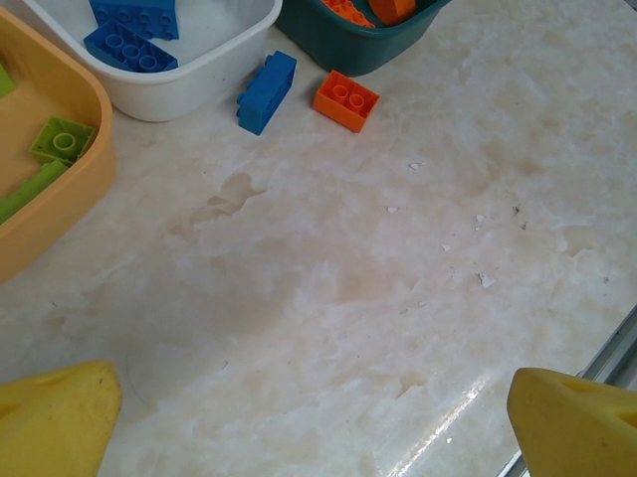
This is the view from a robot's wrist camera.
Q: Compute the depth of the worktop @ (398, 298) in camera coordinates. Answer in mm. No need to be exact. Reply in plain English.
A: Its depth is about 299mm.
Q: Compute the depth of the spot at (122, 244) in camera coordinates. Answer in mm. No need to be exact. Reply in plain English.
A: Its depth is about 273mm.
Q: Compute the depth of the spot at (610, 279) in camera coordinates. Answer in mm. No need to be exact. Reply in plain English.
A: Its depth is about 345mm.
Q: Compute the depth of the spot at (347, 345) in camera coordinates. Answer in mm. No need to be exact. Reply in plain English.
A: Its depth is about 279mm.
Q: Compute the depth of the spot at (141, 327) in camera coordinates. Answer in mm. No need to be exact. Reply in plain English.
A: Its depth is about 257mm.
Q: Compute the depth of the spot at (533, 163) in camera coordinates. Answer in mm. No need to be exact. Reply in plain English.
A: Its depth is about 376mm.
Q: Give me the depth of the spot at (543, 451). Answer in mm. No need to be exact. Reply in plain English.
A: Roughly 83mm.
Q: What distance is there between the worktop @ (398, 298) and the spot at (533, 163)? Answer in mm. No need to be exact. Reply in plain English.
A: About 206mm apart.
